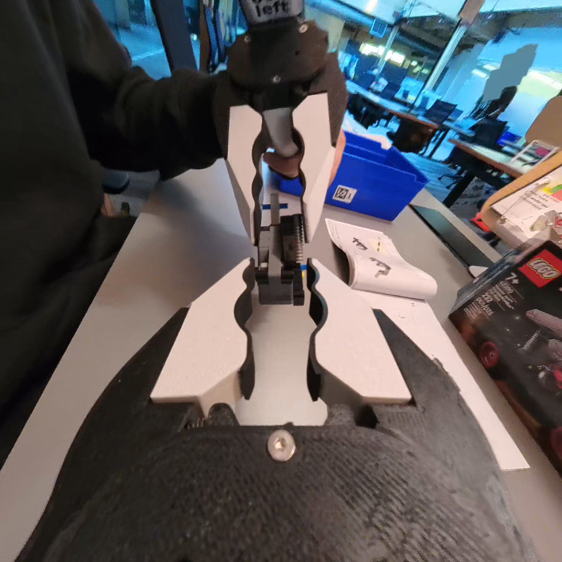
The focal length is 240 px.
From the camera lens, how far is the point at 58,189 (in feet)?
0.683

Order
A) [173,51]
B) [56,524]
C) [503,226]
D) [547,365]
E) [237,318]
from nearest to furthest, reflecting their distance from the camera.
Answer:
[56,524] → [237,318] → [547,365] → [503,226] → [173,51]

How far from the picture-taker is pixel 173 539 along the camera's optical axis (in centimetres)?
3.8

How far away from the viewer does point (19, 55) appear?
169 millimetres

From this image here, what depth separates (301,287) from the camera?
162mm

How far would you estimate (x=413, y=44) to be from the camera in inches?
193.78

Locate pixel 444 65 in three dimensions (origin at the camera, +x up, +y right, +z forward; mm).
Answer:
(4426, 3355, 4848)

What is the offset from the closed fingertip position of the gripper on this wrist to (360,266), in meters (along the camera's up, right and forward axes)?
(0.005, 0.107, 0.164)

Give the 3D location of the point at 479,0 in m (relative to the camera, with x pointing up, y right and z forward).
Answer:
(2.709, 1.918, 2.274)

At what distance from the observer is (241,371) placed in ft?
0.230

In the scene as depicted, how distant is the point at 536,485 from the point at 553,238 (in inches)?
9.85

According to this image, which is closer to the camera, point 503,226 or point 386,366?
point 386,366

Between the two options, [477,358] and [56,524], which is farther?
[477,358]

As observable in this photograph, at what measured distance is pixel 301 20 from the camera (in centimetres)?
17.1

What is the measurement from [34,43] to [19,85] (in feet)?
0.127

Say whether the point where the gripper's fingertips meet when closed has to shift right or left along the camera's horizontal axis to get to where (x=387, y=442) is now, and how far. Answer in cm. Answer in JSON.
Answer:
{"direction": "right", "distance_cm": 2.3}

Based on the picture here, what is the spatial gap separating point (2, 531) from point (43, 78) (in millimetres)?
297

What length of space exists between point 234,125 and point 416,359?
0.184 meters

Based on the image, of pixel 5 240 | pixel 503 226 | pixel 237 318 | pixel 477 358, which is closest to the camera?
pixel 237 318

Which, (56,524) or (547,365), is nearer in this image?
(56,524)

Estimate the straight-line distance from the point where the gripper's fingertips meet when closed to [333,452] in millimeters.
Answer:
116

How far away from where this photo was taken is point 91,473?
0.049 metres

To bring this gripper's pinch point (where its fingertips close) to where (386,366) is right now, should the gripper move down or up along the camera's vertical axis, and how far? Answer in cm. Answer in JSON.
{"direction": "down", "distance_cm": 4.0}

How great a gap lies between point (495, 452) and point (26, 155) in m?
0.466

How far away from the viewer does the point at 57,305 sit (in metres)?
0.189

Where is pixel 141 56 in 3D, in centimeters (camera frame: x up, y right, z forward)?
(349.2, -217.8, 367.4)

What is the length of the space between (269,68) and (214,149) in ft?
0.446
